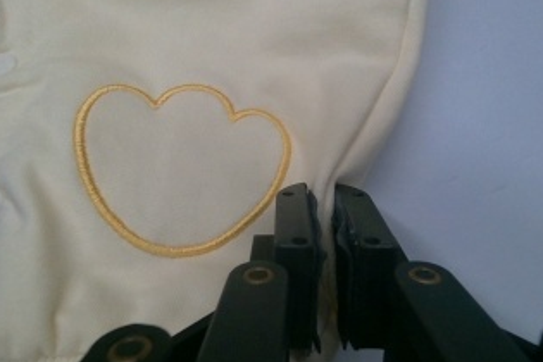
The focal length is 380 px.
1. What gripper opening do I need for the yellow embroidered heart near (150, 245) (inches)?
2.2 inches.
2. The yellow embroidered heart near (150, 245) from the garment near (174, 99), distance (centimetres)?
4.3 centimetres.
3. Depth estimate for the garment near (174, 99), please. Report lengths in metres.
0.109 metres.
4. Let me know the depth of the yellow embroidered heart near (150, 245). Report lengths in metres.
0.094 metres.
